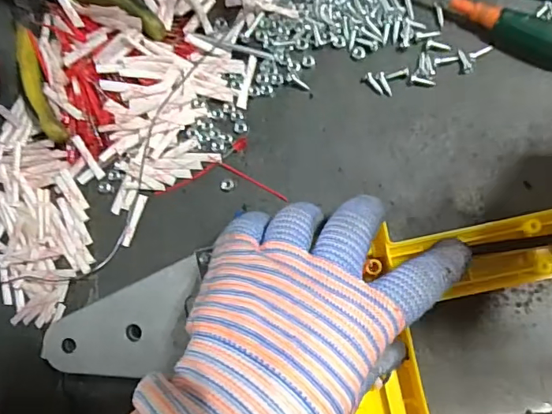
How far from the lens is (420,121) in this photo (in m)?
0.28

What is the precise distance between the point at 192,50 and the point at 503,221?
202 millimetres

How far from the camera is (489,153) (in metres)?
0.27

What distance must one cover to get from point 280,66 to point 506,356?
0.679 feet

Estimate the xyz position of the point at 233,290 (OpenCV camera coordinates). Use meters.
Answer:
(-0.017, 0.034, 0.194)

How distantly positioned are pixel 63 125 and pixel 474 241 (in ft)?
0.81

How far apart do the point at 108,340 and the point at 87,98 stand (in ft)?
0.49

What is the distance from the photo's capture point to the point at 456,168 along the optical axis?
268mm

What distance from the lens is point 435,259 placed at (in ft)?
0.70

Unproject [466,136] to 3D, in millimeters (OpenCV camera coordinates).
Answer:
(106, -39, 271)

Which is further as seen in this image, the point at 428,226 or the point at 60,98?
the point at 60,98

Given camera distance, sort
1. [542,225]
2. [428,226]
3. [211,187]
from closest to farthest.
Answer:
[542,225] < [428,226] < [211,187]

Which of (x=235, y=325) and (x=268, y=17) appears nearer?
(x=235, y=325)

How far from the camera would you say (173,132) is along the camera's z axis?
0.29 metres

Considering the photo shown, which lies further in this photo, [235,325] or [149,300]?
[149,300]

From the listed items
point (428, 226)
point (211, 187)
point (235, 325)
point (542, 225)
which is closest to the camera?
point (235, 325)

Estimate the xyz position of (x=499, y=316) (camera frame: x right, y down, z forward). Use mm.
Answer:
(119, 59, 251)

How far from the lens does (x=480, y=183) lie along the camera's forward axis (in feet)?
0.86

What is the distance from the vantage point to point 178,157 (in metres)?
0.30

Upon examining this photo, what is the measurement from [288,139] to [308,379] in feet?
0.51

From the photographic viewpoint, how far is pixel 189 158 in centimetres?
29.5

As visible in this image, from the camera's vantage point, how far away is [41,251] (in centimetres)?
29.9

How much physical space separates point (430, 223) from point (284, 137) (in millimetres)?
98
